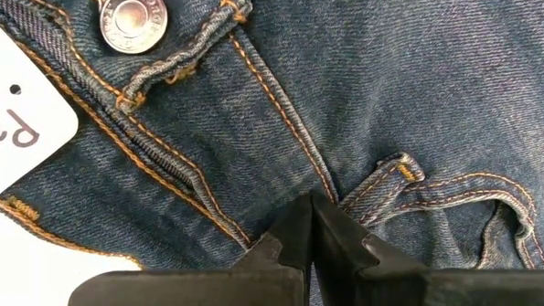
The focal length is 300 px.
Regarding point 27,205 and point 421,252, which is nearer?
point 27,205

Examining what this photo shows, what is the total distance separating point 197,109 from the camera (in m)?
0.092

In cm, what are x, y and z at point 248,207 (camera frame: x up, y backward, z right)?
(-1.9, -10.3, -0.8)

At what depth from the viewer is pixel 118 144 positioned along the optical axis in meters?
0.090

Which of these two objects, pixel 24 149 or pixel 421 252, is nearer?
pixel 24 149

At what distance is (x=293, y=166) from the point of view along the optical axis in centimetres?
10.0

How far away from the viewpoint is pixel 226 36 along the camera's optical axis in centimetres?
8.6

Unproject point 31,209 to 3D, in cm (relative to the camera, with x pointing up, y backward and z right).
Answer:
(-1.7, -8.8, -7.0)

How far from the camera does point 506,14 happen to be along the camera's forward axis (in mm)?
94

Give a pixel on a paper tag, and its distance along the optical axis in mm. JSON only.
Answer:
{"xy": [22, 129], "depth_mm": 79}

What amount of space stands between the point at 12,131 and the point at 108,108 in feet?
0.076

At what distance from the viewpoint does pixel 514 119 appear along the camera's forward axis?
108mm

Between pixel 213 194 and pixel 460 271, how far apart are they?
0.078 m

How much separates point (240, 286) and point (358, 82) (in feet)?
0.262

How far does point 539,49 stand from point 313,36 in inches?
3.11

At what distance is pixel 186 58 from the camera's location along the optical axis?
0.084 metres

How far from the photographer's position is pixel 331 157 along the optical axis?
0.102 metres
